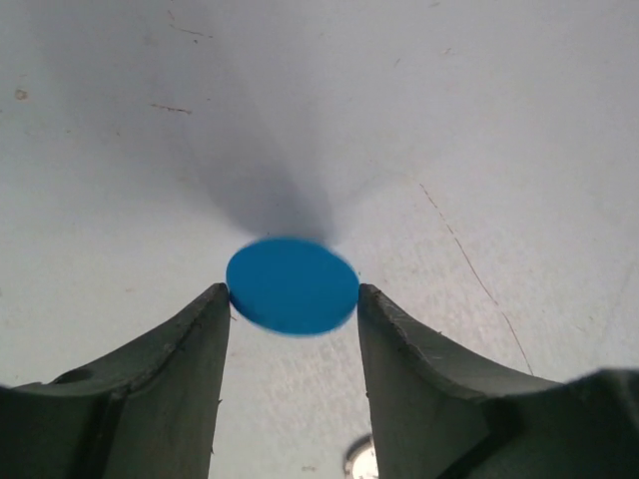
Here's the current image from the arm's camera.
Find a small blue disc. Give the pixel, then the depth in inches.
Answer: column 293, row 284, 6.1 inches
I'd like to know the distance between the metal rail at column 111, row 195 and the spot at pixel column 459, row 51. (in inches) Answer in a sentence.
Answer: I can't see the metal rail here.
